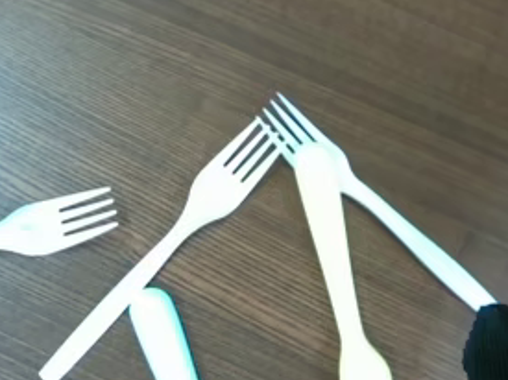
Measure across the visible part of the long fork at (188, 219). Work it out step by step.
True size ≈ 16.2 cm
Opposite edges: (46, 361), (267, 141)
Apparent size = √((267 - 46)² + (361 - 141)²) = 312 px
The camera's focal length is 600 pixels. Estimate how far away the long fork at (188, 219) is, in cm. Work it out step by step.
Depth = focal length · true size / apparent size = 600 · 16.2 / 312 = 31.2 cm
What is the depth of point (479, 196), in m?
0.340
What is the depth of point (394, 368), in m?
0.309
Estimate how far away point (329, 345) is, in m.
0.309
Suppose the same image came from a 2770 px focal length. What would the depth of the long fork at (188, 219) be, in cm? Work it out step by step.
Depth = focal length · true size / apparent size = 2770 · 16.2 / 312 = 143.8 cm
